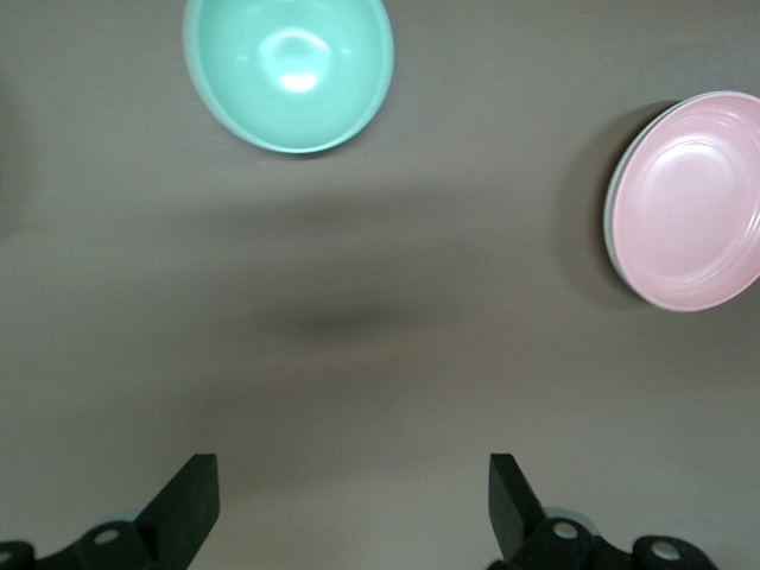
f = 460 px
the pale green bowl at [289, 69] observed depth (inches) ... 13.9
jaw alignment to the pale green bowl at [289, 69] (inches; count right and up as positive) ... [-2.5, 8.5]
